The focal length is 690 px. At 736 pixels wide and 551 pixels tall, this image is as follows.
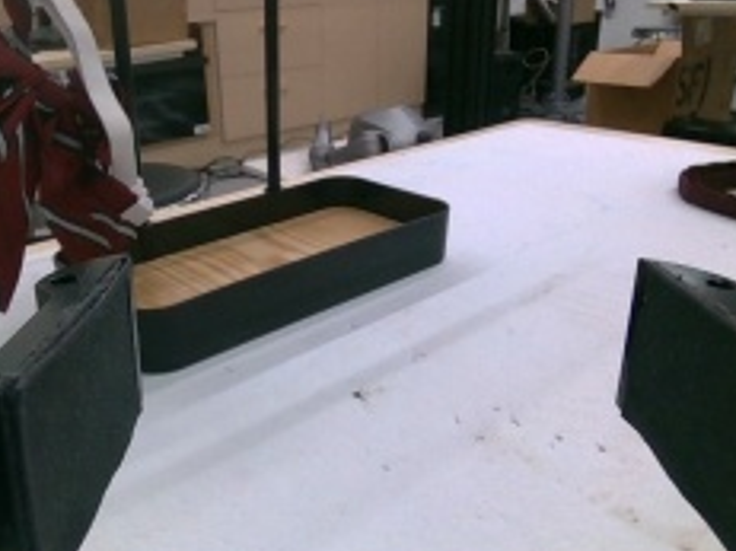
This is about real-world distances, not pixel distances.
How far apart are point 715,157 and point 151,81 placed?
2.468m

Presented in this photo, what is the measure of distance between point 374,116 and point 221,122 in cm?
71.7

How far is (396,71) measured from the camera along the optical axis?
3.592 meters

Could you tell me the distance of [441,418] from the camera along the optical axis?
259 mm

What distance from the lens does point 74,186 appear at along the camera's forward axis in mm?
291

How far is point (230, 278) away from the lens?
35.0cm

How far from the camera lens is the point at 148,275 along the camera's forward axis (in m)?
0.350

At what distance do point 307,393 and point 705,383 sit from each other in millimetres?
200

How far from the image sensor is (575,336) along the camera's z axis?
31.8 cm

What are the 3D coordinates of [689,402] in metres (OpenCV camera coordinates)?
(0.040, 0.016, 0.090)

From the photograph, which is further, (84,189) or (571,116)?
(571,116)

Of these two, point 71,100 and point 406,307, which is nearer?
point 71,100

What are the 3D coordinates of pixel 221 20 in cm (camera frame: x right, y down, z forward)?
(-61.1, -105.7, 281.2)

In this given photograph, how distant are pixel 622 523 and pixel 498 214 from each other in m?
0.283

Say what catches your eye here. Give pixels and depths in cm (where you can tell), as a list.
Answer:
- maroon striped bow tie (11, 157)
- wooden floor (278, 243): 39.3 cm

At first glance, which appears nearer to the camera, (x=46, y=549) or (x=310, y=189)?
(x=46, y=549)

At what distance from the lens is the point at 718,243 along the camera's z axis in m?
0.423

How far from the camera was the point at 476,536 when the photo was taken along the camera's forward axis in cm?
20.6
